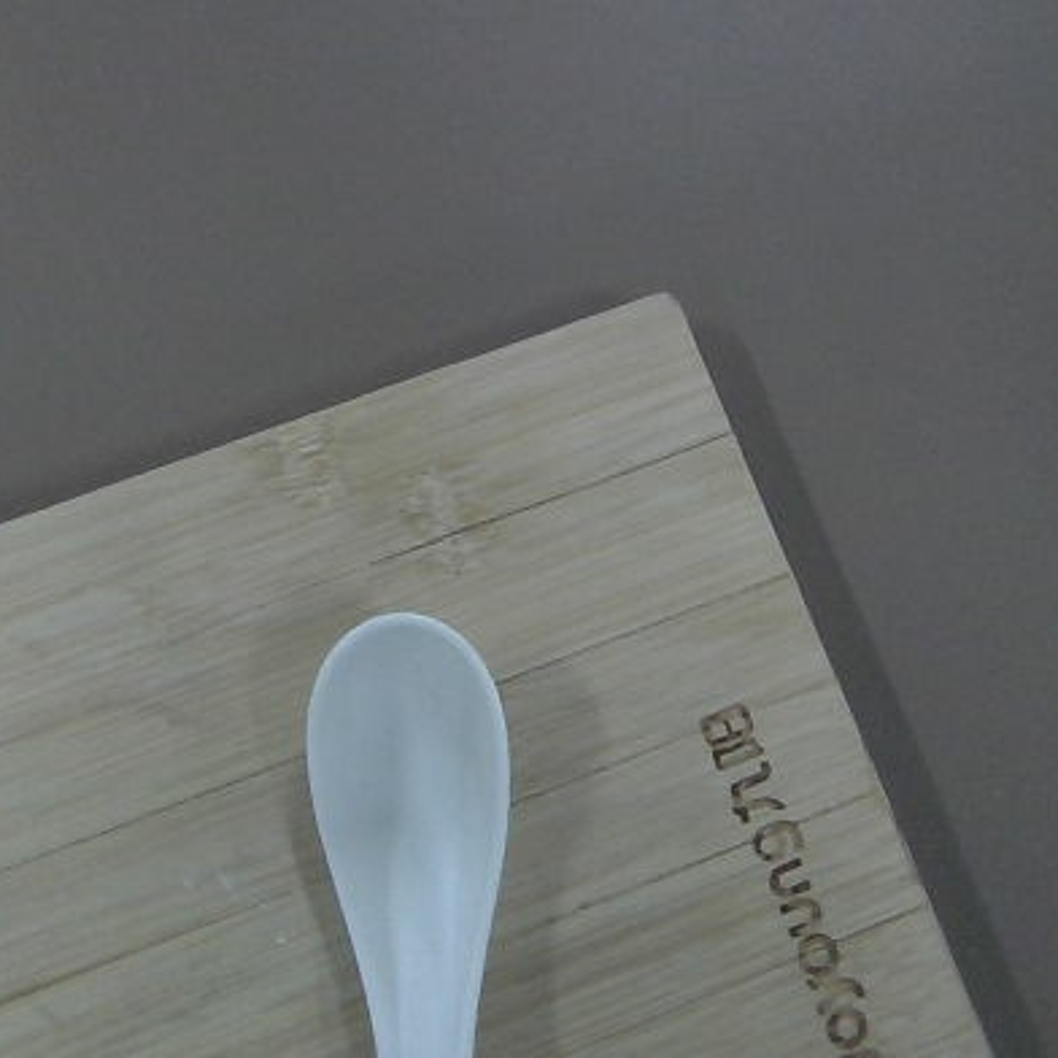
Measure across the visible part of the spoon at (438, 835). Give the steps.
Physical span ≈ 3.3 cm
Opposite edges: (322, 835), (506, 835)
Span in pixels = 506 - 322 = 184 px
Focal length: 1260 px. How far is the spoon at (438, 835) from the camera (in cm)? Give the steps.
Distance = focal length * physical span / span in pixels = 1260 * 3.3 / 184 = 22.6 cm
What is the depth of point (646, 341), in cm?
26.2
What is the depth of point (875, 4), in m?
0.297
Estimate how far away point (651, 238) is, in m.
0.283
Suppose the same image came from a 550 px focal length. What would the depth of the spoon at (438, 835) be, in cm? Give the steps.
Distance = focal length * physical span / span in pixels = 550 * 3.3 / 184 = 9.9 cm
